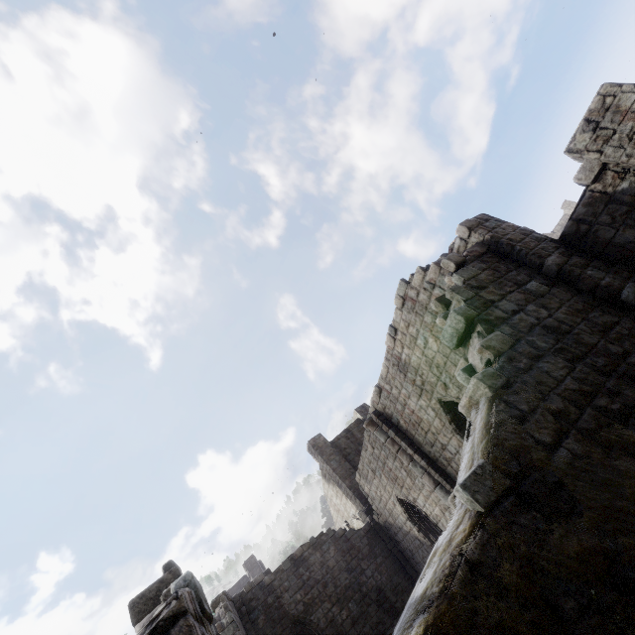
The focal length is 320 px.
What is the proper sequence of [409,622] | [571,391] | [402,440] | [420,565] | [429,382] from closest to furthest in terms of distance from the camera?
[409,622]
[571,391]
[429,382]
[402,440]
[420,565]

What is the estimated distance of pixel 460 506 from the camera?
379 centimetres

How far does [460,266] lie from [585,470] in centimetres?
478

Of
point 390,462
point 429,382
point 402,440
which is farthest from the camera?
point 390,462

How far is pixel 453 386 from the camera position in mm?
10820

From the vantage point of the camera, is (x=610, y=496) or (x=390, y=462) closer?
(x=610, y=496)

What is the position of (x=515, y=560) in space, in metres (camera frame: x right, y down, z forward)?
(1.88, 2.31, 3.02)

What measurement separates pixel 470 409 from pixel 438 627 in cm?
301

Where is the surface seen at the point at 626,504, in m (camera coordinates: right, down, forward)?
(3.35, 2.03, 3.44)

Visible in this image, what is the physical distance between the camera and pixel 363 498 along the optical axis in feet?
70.8

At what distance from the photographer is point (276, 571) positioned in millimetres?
18562

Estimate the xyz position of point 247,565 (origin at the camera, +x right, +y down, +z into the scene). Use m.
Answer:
(-8.55, 30.26, 38.81)

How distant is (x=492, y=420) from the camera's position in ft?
14.2

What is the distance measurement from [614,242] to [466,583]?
7.77 meters

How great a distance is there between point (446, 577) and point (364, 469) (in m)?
17.0

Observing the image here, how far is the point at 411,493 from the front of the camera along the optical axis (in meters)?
15.6

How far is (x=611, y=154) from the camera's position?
21.3 feet

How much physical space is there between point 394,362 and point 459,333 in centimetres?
704

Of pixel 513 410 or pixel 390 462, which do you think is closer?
pixel 513 410

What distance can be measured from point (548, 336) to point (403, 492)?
13633 mm

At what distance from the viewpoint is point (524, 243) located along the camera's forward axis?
24.9ft

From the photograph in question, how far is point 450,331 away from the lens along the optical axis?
20.3 feet

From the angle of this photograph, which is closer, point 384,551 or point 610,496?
point 610,496
